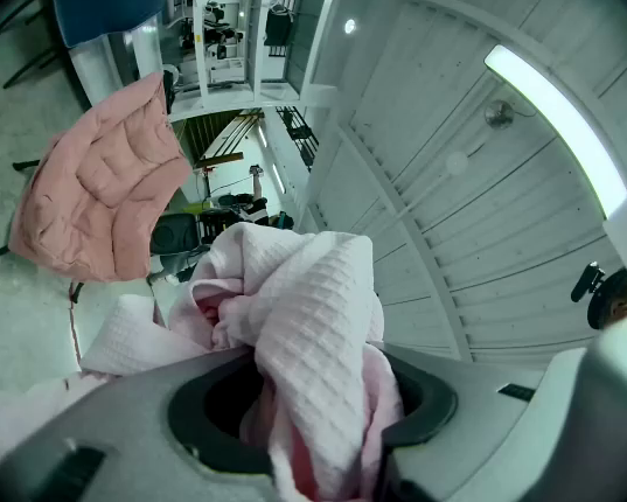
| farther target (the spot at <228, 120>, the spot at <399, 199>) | the spot at <228, 120> |
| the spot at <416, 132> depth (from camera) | 1.45 m |
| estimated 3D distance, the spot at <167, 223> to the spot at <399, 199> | 2.29 m |
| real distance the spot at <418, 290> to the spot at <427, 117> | 1.94 m |
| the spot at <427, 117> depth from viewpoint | 1.27 m |
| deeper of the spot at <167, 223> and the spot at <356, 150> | the spot at <356, 150> |
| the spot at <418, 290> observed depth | 2.01 m |
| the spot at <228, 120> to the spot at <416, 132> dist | 5.00 m |
